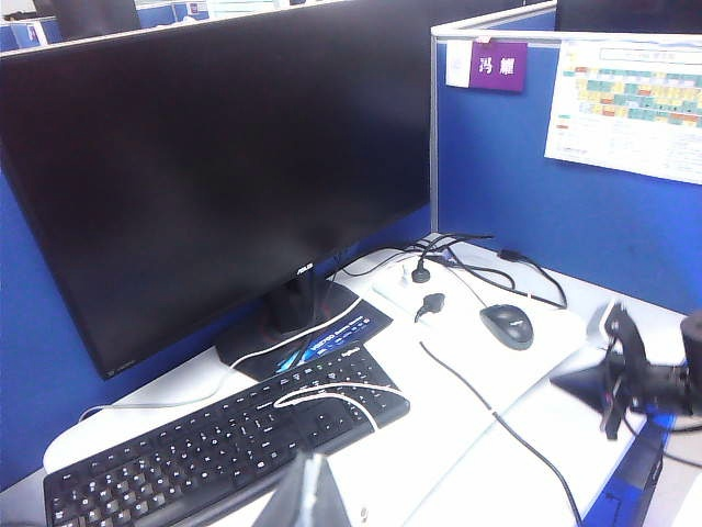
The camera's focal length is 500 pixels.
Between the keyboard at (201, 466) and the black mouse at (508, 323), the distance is 19.1 inches.
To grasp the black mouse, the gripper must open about 3.5 inches.
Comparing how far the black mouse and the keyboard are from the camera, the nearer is the keyboard.
